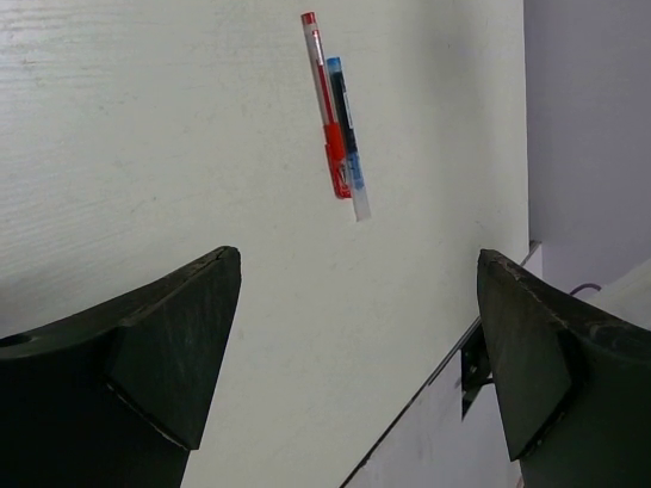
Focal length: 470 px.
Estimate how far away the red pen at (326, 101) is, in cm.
36.6
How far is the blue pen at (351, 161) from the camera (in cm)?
40.9
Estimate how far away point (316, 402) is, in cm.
39.5
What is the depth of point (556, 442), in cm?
8.2
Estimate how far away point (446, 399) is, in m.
0.614
